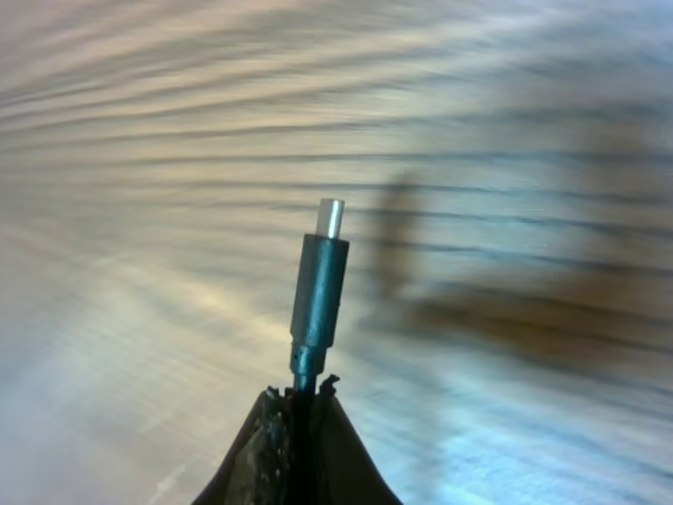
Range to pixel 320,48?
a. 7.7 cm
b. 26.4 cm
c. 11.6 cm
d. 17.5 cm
c
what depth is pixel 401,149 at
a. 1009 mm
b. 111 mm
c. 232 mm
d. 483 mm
b
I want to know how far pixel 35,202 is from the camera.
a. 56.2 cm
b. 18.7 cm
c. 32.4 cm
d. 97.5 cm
b
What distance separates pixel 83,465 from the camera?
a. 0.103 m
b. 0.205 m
b
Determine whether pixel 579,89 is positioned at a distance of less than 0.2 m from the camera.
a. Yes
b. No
a
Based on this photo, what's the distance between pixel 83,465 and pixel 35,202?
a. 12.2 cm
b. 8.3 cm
a
